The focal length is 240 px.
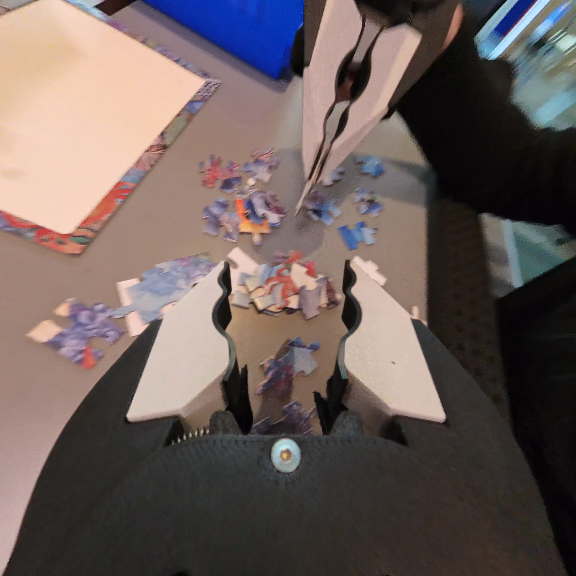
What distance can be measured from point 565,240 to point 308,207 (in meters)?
3.291

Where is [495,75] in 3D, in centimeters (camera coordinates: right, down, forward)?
(38.8, -39.8, 45.1)

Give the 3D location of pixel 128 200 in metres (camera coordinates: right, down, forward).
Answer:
(-0.150, -0.083, 0.228)

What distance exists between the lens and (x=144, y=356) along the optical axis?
75 mm

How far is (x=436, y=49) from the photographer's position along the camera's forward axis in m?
0.150

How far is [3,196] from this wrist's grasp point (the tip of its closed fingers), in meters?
0.238

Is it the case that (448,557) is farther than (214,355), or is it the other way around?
(214,355)

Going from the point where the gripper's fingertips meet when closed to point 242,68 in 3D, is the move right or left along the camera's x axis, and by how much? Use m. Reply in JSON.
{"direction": "left", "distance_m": 0.067}

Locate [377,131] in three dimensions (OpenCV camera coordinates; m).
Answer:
(0.155, -0.272, 0.419)

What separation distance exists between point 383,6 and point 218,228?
0.199m

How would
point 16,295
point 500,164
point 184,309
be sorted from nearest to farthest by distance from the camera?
point 184,309 → point 16,295 → point 500,164

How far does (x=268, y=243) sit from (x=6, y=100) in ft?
0.882

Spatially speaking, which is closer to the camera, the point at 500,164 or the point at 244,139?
the point at 244,139

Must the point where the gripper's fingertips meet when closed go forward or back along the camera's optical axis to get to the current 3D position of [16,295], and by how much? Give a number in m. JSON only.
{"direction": "forward", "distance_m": 0.022}

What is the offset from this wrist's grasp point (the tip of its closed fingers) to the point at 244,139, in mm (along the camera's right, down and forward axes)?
(-55, -172, 154)

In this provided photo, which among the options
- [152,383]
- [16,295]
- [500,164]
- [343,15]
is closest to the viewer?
[152,383]

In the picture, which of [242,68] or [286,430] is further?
[242,68]

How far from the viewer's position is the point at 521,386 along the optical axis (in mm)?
270

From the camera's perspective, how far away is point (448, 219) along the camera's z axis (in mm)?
362

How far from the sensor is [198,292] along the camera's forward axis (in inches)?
4.12

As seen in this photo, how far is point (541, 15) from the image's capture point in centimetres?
260.4

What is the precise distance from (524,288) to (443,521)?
42.3 cm

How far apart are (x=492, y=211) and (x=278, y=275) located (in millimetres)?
384

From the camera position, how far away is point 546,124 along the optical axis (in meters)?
3.040

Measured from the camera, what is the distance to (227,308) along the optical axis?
0.106 metres

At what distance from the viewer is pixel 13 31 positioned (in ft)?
0.813

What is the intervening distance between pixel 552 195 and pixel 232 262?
0.433 m
